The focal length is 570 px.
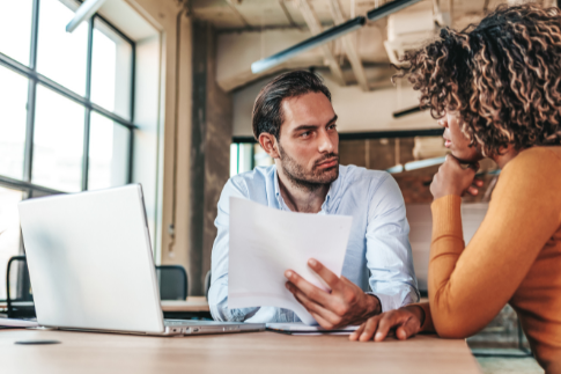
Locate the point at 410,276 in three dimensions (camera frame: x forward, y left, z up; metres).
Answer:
(1.67, -0.38, -0.26)

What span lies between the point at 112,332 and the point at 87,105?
452cm

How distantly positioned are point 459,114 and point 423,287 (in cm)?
347

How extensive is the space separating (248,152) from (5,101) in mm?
4331

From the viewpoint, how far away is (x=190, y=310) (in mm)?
2645

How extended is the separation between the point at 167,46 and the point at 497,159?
18.6 ft

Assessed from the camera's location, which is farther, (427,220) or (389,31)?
(389,31)

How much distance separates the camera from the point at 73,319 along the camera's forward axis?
1.35m

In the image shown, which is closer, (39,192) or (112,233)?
(112,233)

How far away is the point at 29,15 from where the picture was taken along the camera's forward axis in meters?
4.72

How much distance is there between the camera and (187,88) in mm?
6910

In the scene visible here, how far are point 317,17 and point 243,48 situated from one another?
58.7 inches

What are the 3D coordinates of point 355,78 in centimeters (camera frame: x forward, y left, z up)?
(803, -106, 153)

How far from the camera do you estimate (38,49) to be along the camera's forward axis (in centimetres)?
479

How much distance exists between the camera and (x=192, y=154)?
6.87m

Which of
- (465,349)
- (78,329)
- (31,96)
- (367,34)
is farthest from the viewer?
(367,34)

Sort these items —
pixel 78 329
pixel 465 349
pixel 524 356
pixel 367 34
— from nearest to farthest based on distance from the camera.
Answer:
pixel 465 349 → pixel 78 329 → pixel 524 356 → pixel 367 34

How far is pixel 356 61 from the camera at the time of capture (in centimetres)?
699

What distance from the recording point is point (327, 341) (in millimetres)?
1148

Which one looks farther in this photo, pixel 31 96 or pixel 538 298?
pixel 31 96

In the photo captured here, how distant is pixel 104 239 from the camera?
1.17m

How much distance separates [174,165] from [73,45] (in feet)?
5.72

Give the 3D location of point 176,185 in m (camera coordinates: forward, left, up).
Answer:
(6.50, 1.19, 0.01)
